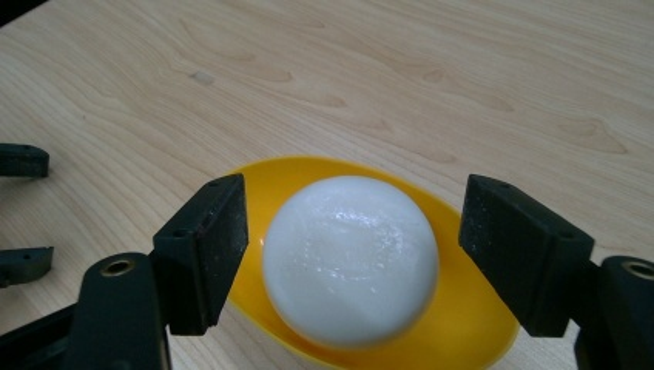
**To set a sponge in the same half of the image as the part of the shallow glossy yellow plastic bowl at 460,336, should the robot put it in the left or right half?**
right

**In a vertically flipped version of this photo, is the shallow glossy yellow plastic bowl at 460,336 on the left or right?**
right

